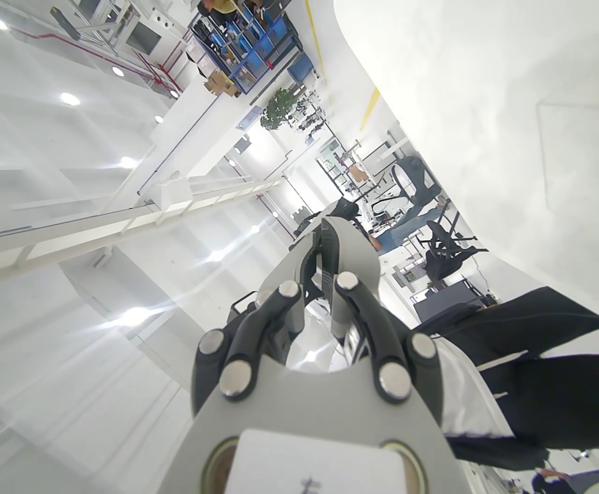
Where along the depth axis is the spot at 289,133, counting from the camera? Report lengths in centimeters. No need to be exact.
Maybe 700 cm.
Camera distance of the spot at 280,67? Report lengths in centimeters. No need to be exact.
455 cm, roughly.
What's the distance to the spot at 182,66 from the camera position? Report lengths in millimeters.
Its depth is about 5625 mm.
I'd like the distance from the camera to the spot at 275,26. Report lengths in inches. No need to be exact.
The depth is 152 in.
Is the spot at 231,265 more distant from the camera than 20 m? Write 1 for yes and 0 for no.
0
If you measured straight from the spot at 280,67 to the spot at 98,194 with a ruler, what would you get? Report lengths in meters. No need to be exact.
roughly 4.70 m
